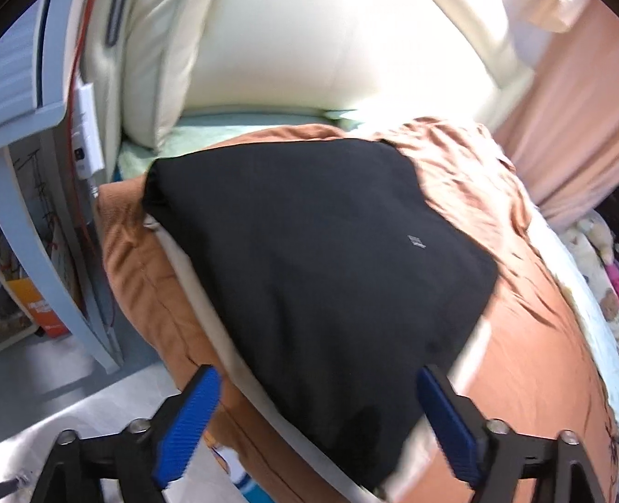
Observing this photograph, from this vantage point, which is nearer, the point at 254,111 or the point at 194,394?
the point at 194,394

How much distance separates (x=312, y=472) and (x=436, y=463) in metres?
0.137

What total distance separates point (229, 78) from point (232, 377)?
1.228 feet

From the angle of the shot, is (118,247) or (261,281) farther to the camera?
(118,247)

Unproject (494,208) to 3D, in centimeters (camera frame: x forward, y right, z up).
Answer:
(53.6, 41.2, 10.9)

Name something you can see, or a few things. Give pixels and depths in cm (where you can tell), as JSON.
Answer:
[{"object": "orange bedspread", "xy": [540, 338], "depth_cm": 47.2}, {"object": "stuffed toys", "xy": [600, 246]}, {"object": "pale garment", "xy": [216, 336], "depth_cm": 17.3}, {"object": "cream headboard", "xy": [323, 38]}, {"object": "black garment", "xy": [314, 265], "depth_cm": 17.0}]

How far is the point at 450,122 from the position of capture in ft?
1.684

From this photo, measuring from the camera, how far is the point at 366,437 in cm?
11.4

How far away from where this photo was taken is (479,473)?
4.9 cm

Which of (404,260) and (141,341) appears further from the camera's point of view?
(141,341)

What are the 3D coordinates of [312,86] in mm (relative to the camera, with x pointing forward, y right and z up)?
(438, 3, 289)

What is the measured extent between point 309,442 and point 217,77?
0.418 meters

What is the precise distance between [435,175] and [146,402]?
766 mm

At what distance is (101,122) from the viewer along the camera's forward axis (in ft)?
0.739

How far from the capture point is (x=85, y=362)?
0.460 metres

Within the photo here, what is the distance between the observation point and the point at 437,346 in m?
0.173

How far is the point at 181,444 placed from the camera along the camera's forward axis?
6.6 cm

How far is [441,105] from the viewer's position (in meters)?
0.751
